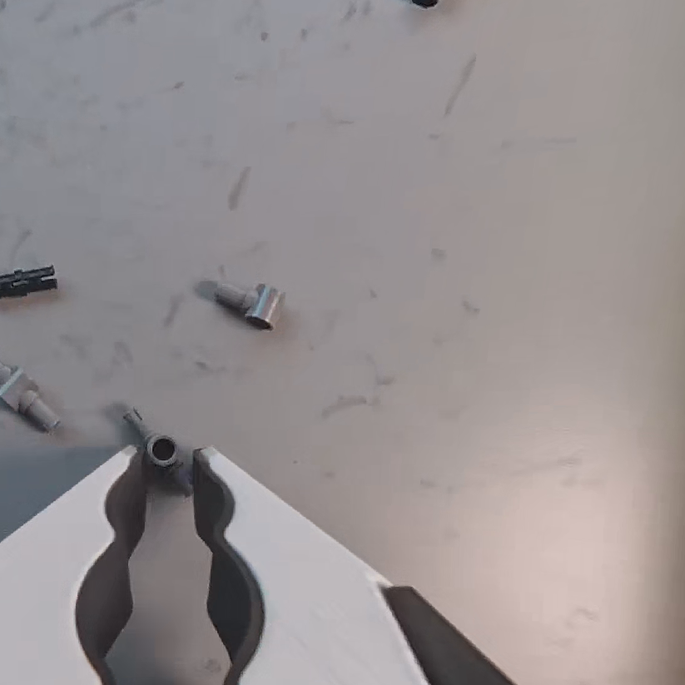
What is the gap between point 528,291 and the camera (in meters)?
0.186

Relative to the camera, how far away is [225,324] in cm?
16.3

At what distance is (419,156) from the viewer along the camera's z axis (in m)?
0.186

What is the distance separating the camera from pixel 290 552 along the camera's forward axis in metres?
0.099

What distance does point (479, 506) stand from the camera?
0.557ft

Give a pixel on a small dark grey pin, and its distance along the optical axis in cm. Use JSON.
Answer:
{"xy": [162, 449], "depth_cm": 14.8}

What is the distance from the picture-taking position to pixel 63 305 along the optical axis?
153 mm

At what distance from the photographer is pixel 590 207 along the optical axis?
0.640ft
